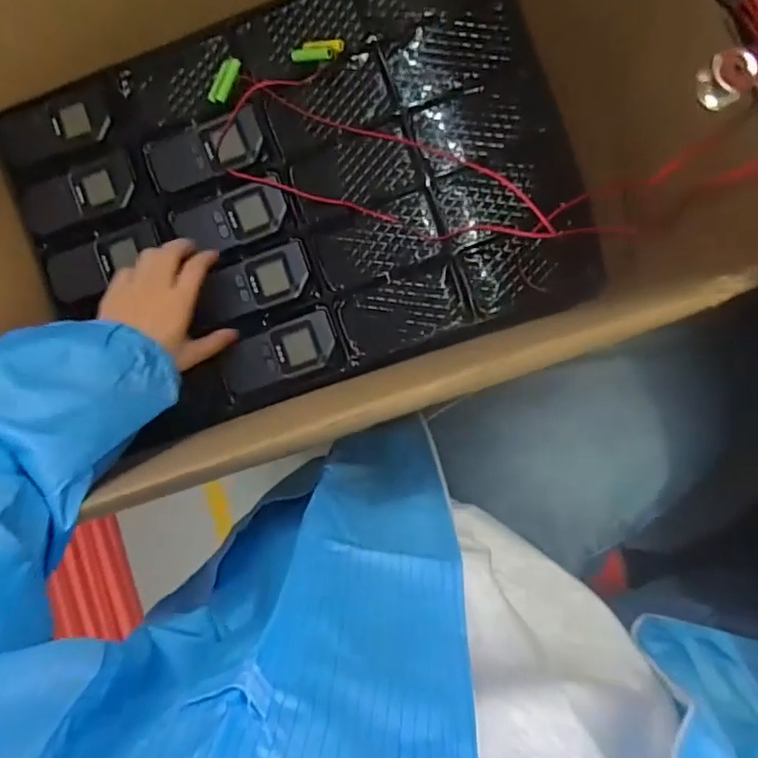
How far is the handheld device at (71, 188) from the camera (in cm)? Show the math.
Endpoints: (22, 215), (133, 175)
Real span ≈ 12.0 cm
Span in the image = √((133 - 22)² + (215 - 175)²) = 118 px
Focal length ≈ 590 px
Depth = focal length · real span / span in the image = 590 · 12.0 / 118 = 60.0 cm
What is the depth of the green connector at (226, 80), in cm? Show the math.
Endpoints: (235, 57), (213, 104)
Real span ≈ 5.2 cm
Span in the image = √((235 - 213)² + (104 - 57)²) = 52 px
Depth = focal length · real span / span in the image = 590 · 5.2 / 52 = 59.0 cm
